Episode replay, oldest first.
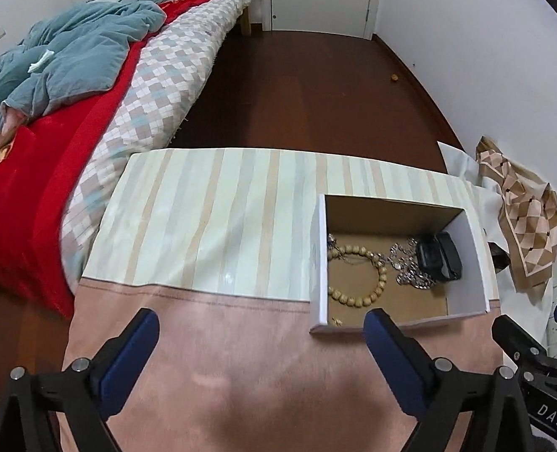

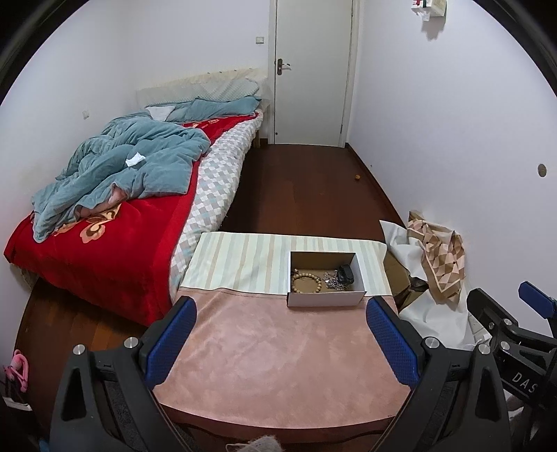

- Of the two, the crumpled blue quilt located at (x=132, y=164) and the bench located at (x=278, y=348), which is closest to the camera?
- The bench.
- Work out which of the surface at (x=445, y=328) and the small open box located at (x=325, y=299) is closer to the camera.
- The small open box located at (x=325, y=299).
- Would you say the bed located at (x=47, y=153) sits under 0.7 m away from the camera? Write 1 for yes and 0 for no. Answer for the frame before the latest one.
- 1
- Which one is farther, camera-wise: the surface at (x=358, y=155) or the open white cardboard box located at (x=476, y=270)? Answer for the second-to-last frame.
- The surface at (x=358, y=155).
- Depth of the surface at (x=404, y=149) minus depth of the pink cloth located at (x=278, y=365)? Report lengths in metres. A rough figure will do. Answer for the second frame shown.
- About 0.80 m.
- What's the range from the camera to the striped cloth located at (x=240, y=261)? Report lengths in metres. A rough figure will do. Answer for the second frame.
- About 0.59 m.
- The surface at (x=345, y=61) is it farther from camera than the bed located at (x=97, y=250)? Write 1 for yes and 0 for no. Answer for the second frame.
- 1
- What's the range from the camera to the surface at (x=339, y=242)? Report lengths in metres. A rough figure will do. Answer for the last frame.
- About 0.65 m.
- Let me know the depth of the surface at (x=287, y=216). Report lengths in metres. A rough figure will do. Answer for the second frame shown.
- About 1.42 m.
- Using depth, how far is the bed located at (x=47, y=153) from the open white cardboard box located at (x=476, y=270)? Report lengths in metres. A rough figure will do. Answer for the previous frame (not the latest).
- About 0.62 m.
